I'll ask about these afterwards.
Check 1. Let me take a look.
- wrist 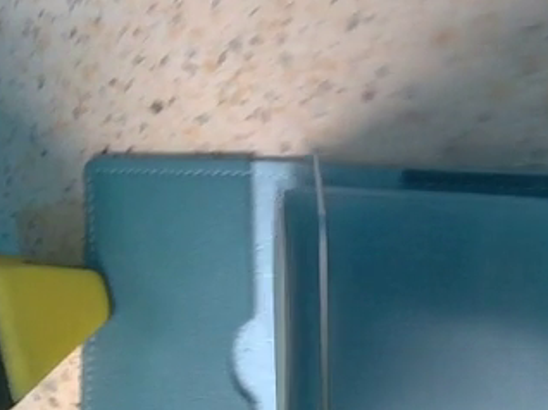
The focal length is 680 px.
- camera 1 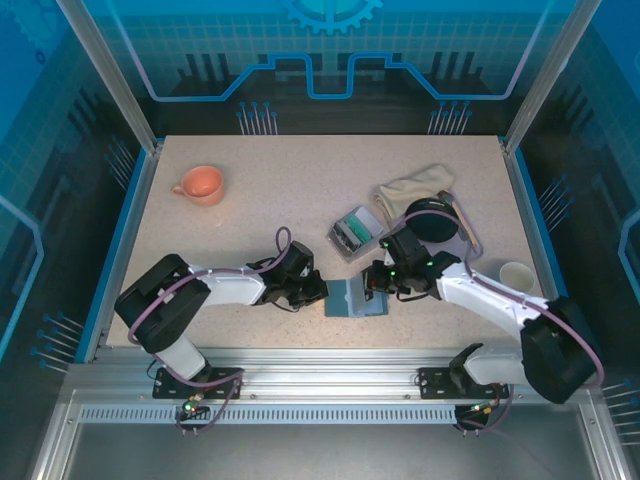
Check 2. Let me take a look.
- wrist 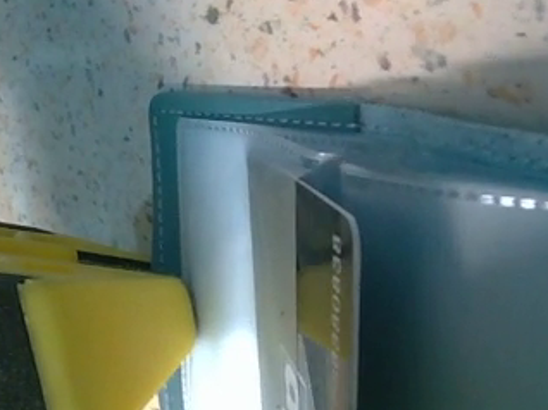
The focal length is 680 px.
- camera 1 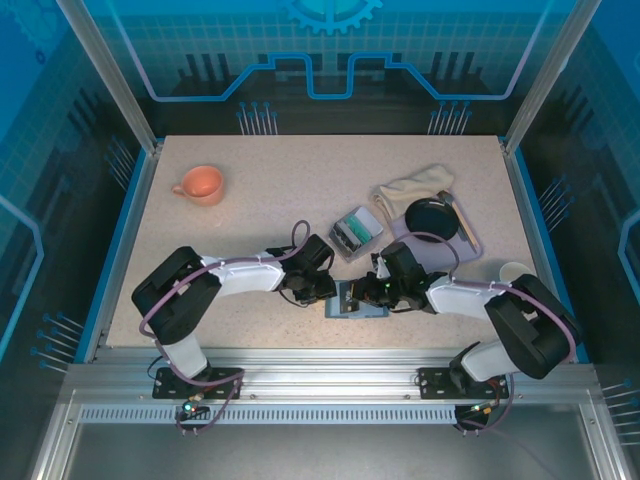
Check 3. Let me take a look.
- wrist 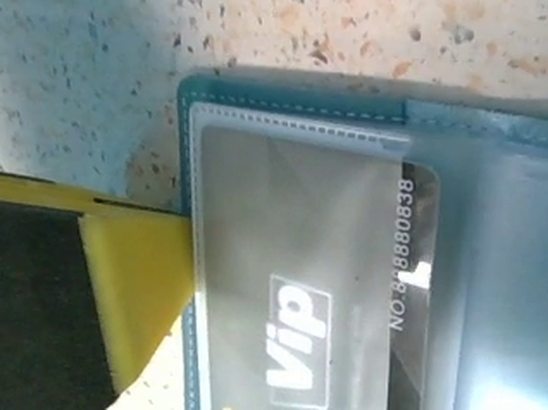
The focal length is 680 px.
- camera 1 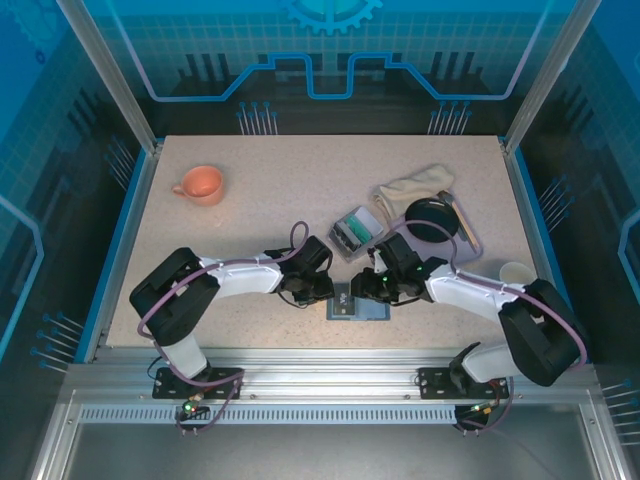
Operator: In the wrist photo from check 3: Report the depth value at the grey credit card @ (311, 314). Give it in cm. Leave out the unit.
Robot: 13.3
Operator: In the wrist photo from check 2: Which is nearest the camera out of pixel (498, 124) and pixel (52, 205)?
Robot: pixel (498, 124)
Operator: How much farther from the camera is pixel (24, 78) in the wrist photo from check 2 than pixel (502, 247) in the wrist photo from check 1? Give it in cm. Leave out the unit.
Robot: 5.7
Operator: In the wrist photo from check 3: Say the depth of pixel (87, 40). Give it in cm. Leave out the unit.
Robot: 17.5
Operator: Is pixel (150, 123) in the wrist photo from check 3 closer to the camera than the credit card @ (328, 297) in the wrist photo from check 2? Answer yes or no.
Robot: no
